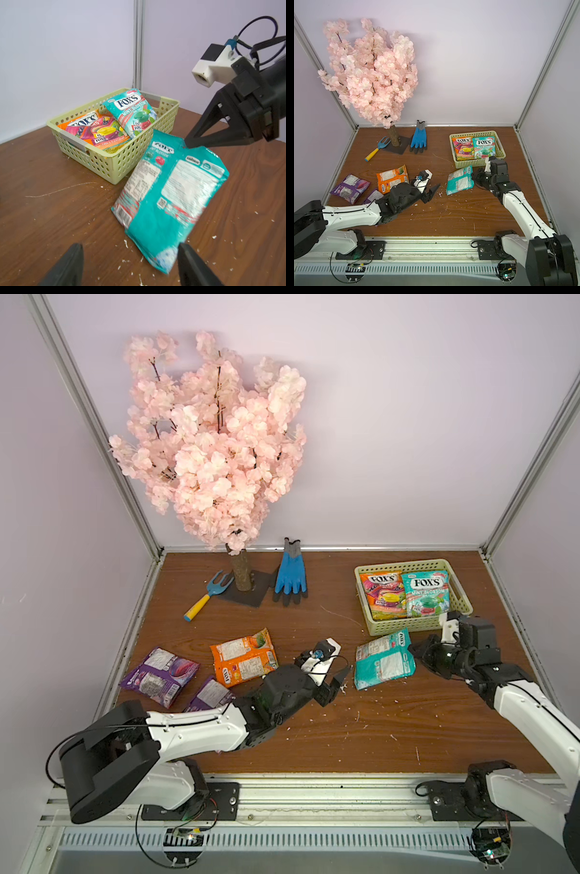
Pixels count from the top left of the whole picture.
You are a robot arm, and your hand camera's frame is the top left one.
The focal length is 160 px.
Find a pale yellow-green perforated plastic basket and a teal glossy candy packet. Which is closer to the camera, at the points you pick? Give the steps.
Pale yellow-green perforated plastic basket: at (114, 168), depth ≈ 30.7 cm
Teal glossy candy packet: at (171, 196), depth ≈ 23.3 cm
Comparison: 23.3 < 30.7
Answer: teal glossy candy packet
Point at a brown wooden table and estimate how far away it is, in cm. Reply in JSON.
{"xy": [38, 188], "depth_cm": 33.4}
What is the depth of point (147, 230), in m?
0.23
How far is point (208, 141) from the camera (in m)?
0.22
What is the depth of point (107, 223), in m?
0.28
